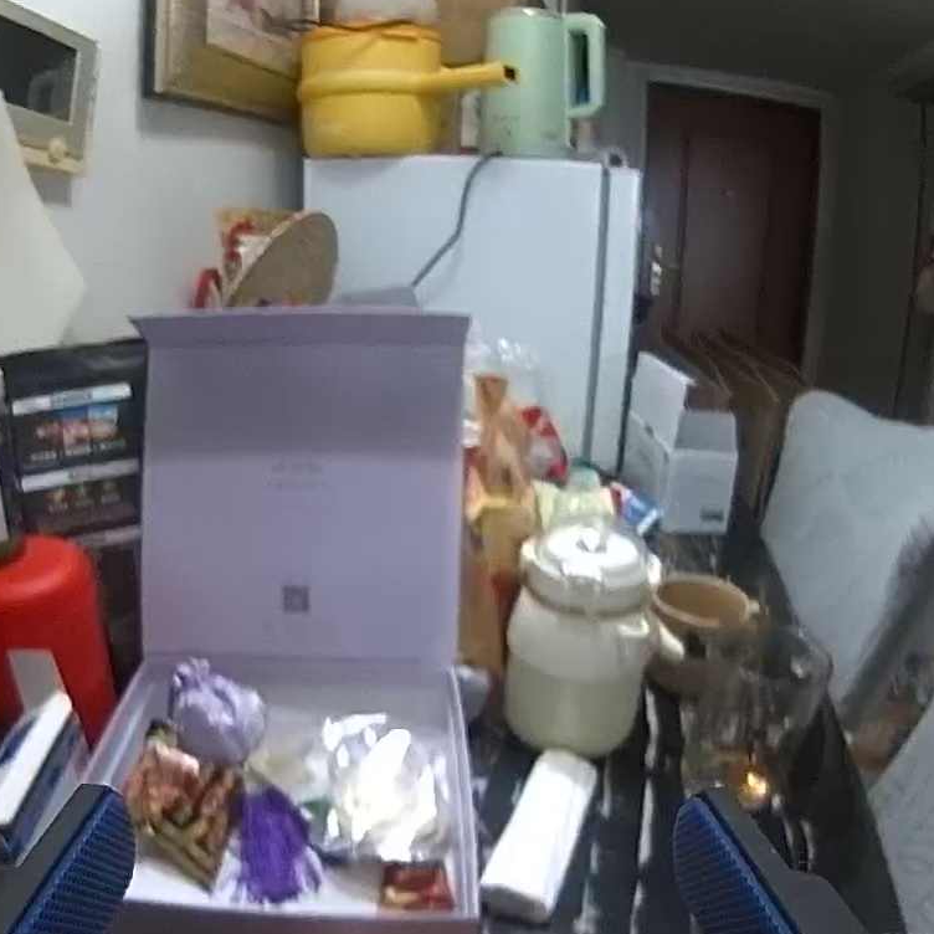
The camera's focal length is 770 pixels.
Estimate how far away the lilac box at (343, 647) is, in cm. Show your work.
True size ≈ 22.2 cm
Edges: (144, 652), (455, 645)
Size in pixels = √((455 - 144)² + (652 - 645)²) = 311 px
Depth = focal length · true size / size in pixels = 770 · 22.2 / 311 = 55.0 cm
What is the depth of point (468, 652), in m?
0.548
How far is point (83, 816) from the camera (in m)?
0.102
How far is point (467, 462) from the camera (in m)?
0.579
